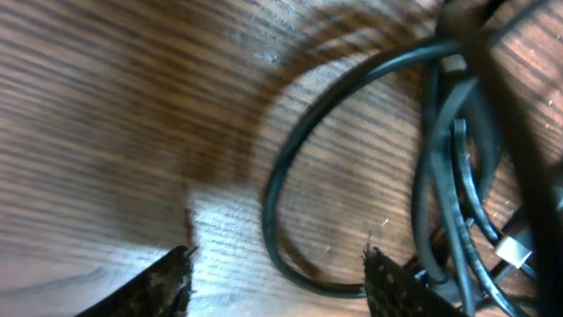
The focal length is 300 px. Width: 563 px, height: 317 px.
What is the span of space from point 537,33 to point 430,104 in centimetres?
4.4

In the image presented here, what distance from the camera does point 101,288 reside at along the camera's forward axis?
101 millimetres

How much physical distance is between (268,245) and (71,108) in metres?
0.074

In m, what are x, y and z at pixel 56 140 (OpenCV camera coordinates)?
(-0.062, -0.005, 0.082)

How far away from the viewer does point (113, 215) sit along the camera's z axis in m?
0.093

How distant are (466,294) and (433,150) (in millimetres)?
64

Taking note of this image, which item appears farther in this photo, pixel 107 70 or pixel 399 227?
pixel 399 227

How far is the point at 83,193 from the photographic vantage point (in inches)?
3.50

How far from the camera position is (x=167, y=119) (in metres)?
0.086

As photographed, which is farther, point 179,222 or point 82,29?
point 179,222

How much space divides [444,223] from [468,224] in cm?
1.0

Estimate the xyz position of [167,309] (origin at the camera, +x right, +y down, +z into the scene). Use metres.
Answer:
(-0.030, 0.039, 0.078)

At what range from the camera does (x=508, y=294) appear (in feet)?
0.457

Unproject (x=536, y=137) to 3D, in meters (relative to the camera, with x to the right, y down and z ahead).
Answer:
(0.098, -0.008, 0.112)

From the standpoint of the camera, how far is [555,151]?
118 mm

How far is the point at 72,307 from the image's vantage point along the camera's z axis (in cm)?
10.2

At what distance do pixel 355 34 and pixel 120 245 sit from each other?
9.9 cm

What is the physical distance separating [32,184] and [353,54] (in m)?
0.101

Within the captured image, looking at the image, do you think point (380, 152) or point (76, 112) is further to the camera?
point (380, 152)

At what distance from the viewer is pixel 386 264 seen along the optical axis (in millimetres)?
81

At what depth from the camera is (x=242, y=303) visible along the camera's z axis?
0.378 ft
